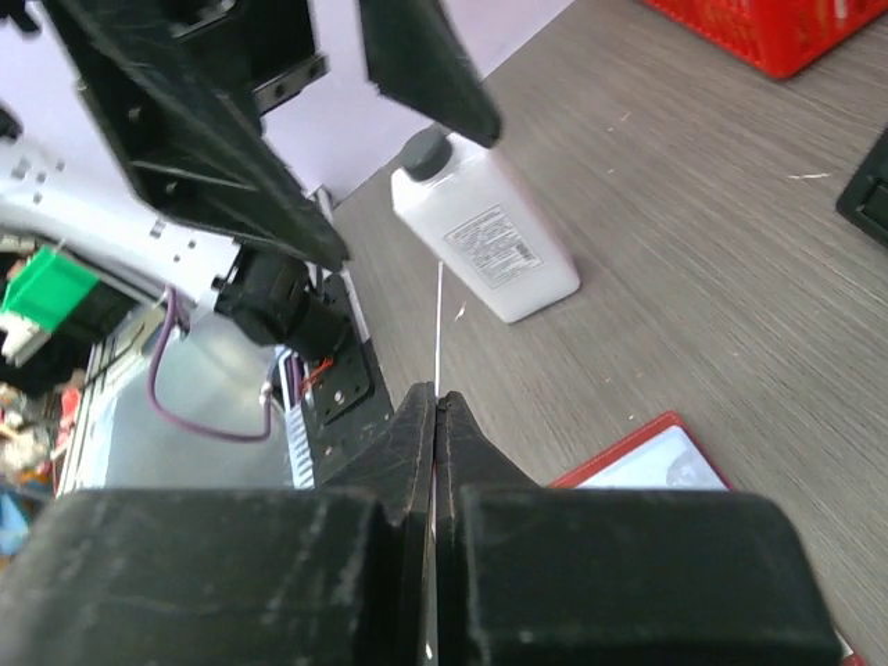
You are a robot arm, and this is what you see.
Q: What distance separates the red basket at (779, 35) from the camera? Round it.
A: Around 39 centimeters.
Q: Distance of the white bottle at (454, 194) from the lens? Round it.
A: 35 centimeters, roughly.
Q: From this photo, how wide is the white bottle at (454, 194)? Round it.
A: Around 7 centimeters across.
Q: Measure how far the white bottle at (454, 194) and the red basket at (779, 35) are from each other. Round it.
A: Roughly 27 centimeters in a straight line.
